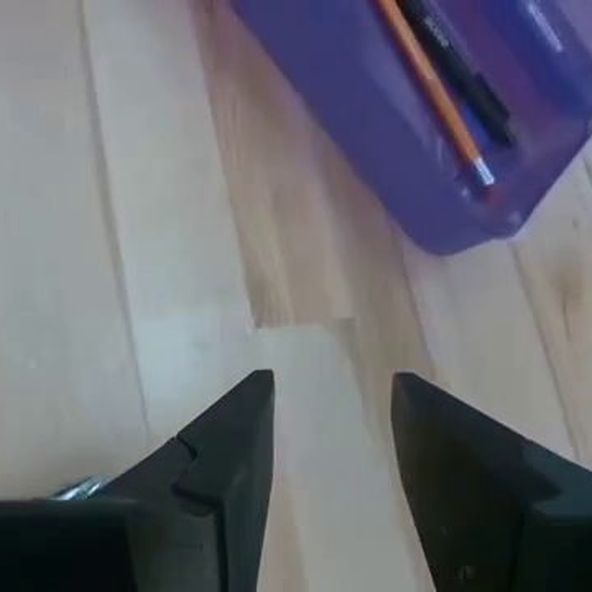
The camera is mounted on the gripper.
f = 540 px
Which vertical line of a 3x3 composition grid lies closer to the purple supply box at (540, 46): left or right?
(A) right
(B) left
A
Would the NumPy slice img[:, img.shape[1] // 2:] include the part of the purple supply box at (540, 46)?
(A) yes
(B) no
A
